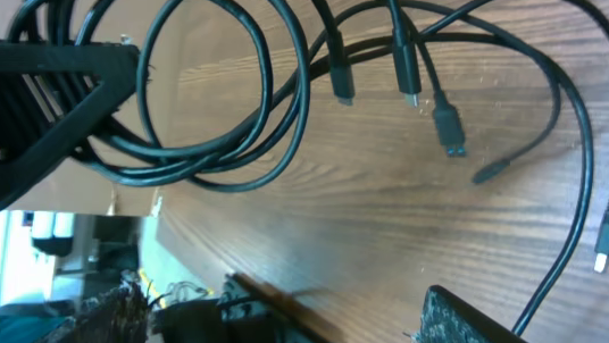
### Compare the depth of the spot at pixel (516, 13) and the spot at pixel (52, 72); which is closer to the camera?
The nearer one is the spot at pixel (52, 72).

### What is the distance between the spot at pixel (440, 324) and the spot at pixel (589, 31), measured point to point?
Around 291 millimeters.

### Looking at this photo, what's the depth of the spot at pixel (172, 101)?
906 millimeters.

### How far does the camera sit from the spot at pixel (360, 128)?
Maybe 430 millimeters.

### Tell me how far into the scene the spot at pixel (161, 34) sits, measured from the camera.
I'd say 876 millimeters.

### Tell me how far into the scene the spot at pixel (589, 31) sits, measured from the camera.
Somewhere near 273 millimeters.

